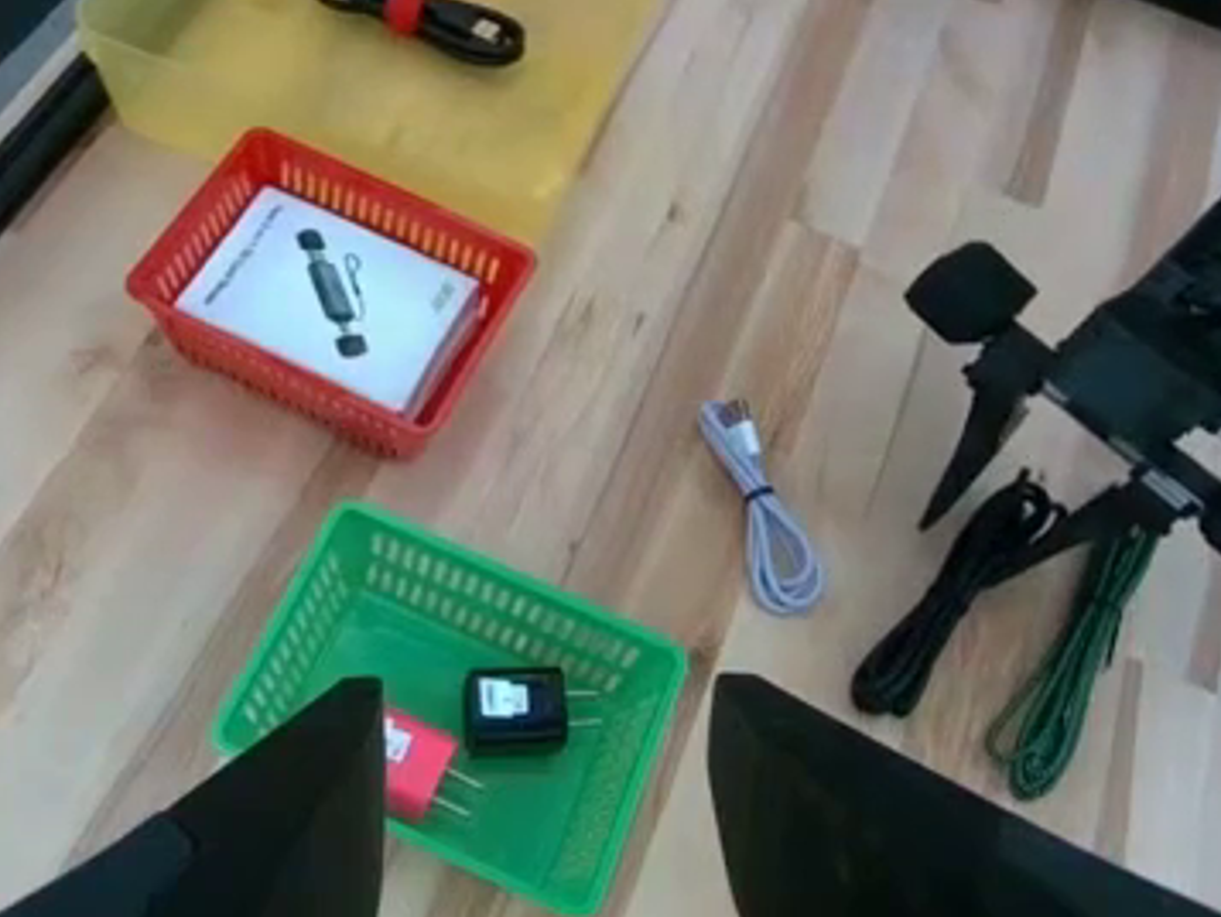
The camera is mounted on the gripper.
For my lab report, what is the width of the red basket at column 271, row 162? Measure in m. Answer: 0.151m
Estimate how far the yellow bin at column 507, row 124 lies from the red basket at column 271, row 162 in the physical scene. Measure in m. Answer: 0.154m
